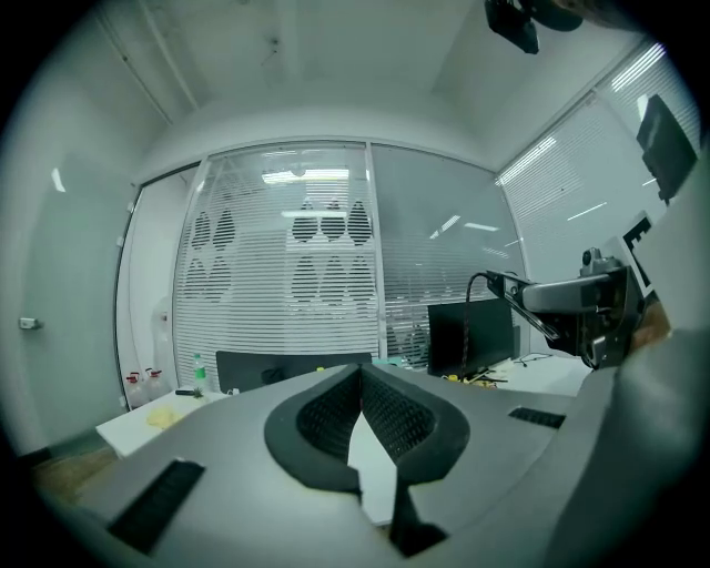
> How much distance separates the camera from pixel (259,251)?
83.8 cm.
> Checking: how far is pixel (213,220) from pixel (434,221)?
138.2 cm.
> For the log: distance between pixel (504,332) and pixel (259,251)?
145.1 cm.
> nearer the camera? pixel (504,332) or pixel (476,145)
Pixel (504,332).
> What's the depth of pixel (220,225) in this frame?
81.8 cm.
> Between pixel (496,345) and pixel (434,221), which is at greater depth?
Pixel (434,221).
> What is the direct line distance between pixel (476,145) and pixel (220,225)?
229.3 cm.
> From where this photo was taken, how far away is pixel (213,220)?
81.4 cm.
